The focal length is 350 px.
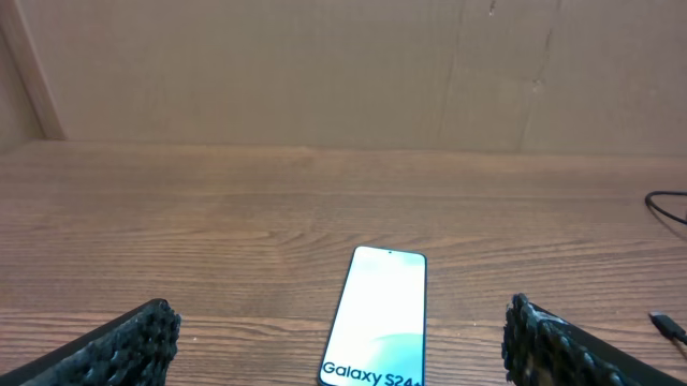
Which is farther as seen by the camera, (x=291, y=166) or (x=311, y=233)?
(x=291, y=166)

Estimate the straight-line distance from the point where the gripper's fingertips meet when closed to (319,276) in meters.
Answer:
0.254

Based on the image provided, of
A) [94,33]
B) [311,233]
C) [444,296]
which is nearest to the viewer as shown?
[444,296]

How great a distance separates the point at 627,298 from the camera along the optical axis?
0.325 m

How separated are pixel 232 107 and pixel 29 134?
36.8cm

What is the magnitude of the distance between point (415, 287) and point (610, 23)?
1.721 ft

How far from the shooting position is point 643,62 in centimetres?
54.9

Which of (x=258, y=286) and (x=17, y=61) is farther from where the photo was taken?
(x=17, y=61)

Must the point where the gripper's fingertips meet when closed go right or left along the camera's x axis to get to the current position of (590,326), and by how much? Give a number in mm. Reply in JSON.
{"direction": "right", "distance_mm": 213}

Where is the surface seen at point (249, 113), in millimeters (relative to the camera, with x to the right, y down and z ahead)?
(-162, -138, 595)

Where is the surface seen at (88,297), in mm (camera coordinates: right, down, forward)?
(-232, 95, 314)

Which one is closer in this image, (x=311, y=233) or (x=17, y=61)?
(x=311, y=233)

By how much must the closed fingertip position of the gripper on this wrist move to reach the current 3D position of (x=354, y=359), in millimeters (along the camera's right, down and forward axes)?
(9, 89, 161)

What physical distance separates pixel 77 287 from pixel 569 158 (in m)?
0.717

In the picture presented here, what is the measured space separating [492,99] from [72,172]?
67.2 centimetres

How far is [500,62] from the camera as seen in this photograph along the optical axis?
1.813ft

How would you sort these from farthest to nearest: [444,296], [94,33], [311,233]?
[94,33] > [311,233] > [444,296]

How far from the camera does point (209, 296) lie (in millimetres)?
317

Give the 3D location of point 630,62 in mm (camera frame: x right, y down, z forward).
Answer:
(456, -209, 549)

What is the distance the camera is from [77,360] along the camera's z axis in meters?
0.062

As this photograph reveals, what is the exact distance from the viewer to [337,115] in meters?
0.596

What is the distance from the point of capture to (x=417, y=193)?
0.489 m

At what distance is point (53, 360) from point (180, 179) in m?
0.488

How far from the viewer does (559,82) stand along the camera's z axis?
0.565m

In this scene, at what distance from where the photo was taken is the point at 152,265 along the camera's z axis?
35.1 cm

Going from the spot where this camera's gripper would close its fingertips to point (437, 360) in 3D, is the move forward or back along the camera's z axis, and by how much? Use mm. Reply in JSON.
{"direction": "forward", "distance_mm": 172}

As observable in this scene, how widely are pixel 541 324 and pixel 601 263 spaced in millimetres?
371
